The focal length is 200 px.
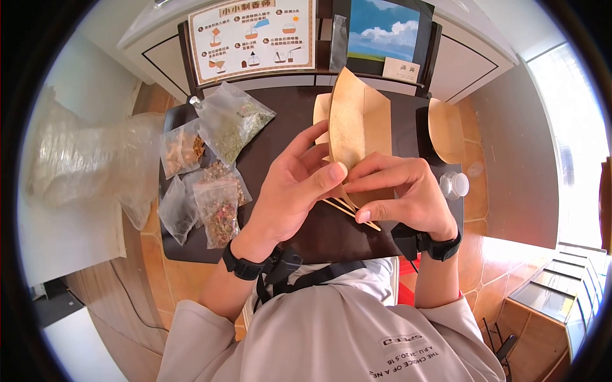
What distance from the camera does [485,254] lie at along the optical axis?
3.783 ft

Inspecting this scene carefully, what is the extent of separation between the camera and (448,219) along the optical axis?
186 millimetres

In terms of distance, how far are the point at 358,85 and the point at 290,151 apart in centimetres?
12.6

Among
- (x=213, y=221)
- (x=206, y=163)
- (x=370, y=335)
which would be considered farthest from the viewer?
(x=206, y=163)

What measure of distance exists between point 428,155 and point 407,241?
1.036ft

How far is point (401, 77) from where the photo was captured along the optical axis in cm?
38.3

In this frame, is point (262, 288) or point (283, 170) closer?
point (283, 170)

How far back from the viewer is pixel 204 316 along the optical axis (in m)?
0.23

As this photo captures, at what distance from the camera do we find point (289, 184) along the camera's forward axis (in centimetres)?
19.6

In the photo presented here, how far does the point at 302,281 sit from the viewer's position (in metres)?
0.38

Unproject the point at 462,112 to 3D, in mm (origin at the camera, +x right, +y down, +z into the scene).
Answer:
(1358, -864, 1261)

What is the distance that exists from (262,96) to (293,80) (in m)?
0.08

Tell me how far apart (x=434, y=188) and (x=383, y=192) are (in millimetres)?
81

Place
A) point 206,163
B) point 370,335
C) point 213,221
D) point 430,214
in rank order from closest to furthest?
point 430,214 < point 370,335 < point 213,221 < point 206,163

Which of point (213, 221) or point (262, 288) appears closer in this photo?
point (213, 221)

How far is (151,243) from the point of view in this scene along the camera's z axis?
3.268 ft

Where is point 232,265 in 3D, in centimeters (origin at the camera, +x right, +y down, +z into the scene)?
(-10.1, 7.3, 21.9)

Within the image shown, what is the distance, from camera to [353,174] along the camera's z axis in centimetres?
21.2

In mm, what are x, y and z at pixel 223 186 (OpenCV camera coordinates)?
(-187, -39, 370)

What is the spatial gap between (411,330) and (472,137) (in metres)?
1.78

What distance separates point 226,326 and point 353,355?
212mm

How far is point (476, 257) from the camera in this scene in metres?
1.11
